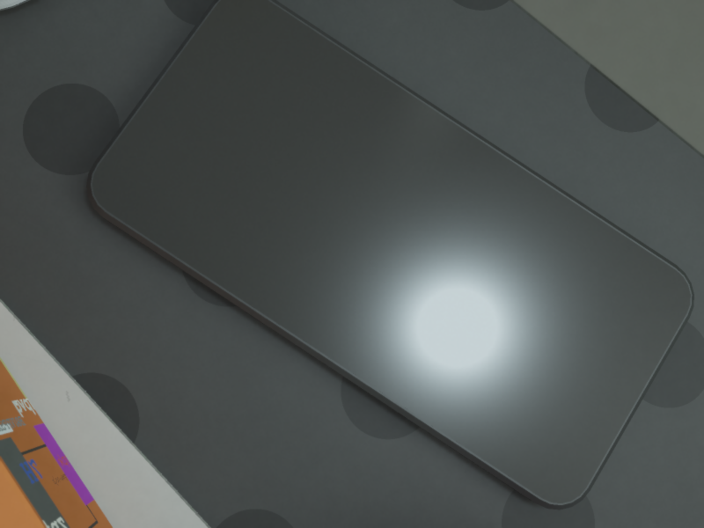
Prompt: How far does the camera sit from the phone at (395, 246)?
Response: 8.2 inches

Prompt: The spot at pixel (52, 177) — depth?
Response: 8.4 inches

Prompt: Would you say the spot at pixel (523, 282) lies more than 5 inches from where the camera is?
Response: yes

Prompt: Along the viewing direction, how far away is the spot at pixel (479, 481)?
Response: 8.3 inches

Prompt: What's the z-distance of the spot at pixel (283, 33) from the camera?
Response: 8.4 inches

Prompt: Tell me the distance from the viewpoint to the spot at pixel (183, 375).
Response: 8.2 inches

